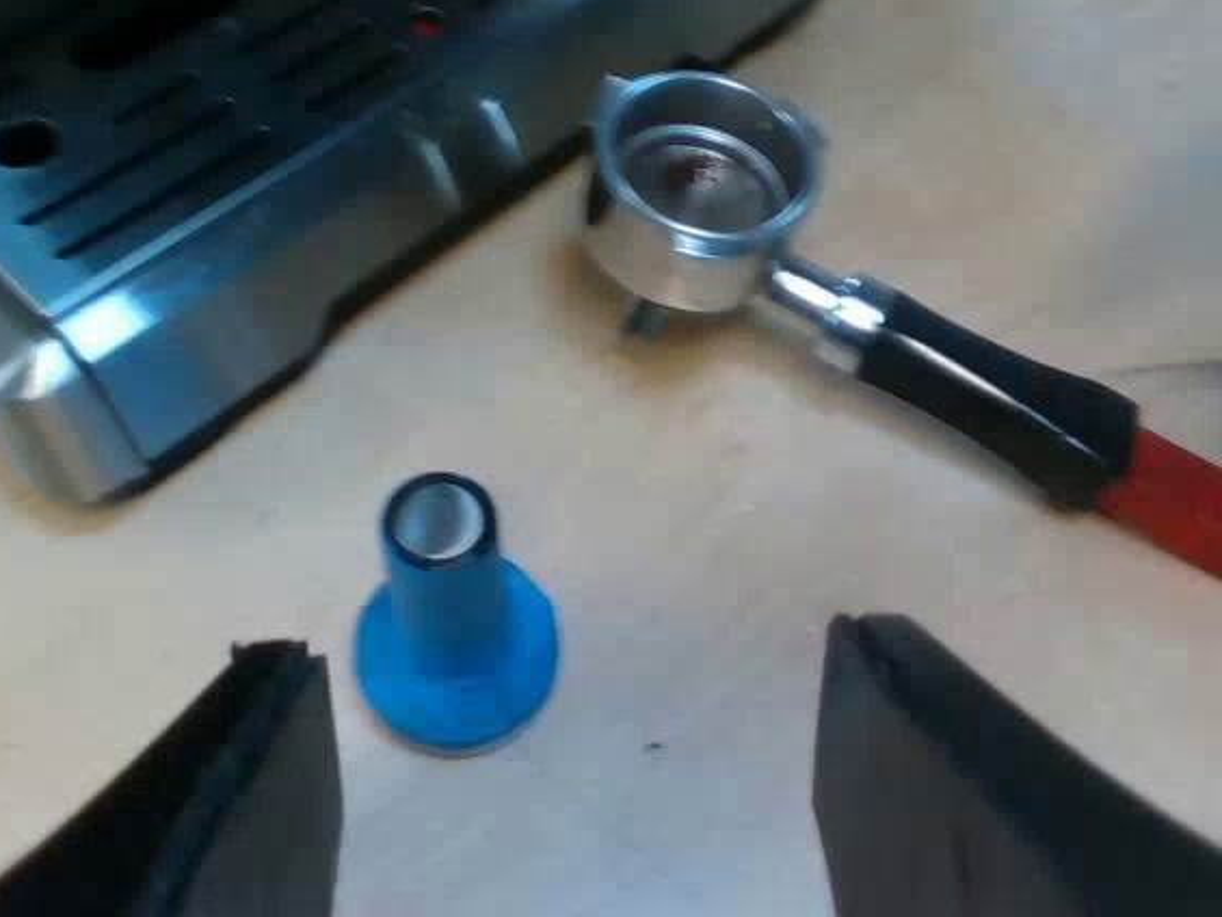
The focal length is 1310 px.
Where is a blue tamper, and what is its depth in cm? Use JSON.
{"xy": [457, 626], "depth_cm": 28.3}
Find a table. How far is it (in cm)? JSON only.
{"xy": [749, 572], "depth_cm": 34.5}
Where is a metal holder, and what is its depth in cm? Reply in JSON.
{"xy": [704, 184], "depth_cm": 36.2}
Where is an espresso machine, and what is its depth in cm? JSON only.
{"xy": [228, 158], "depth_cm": 34.8}
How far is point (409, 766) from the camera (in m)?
0.314
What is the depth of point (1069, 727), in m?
0.322
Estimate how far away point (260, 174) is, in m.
0.346
